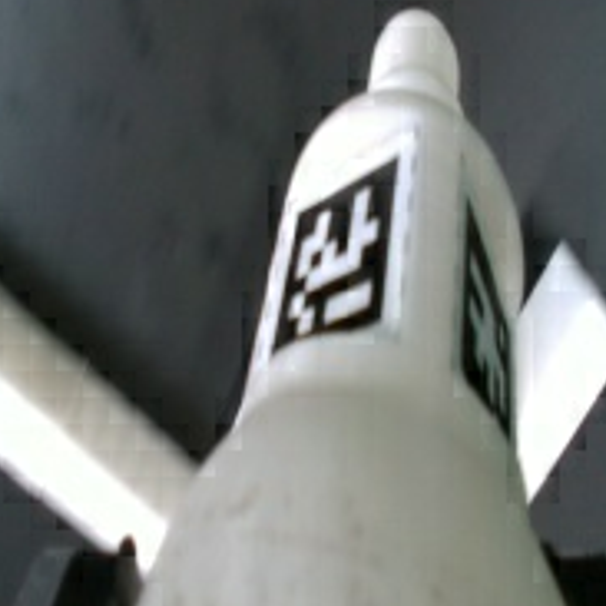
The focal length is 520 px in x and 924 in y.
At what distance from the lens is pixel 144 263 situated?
228 millimetres

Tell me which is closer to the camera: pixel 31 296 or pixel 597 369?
pixel 597 369

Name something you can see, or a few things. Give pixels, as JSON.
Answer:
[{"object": "bulb", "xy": [372, 312]}]

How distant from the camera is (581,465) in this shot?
258 mm

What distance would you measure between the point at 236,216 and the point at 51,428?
90 millimetres

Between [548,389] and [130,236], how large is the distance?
0.176m

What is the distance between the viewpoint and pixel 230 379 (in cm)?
24.4

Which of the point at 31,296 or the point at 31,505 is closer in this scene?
the point at 31,296

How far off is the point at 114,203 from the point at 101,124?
0.019 m

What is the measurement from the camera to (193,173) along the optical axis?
0.715ft

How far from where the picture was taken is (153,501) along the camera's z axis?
0.743 feet

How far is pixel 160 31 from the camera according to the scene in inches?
8.01

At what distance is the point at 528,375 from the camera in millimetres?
219

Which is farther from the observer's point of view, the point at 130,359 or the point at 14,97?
the point at 130,359

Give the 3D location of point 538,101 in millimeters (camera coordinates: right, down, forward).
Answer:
(94, -46, 212)

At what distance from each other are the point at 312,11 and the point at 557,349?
12.2 cm

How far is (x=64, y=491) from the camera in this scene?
22.3 cm

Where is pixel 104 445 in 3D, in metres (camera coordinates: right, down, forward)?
(-0.084, 0.034, 0.222)
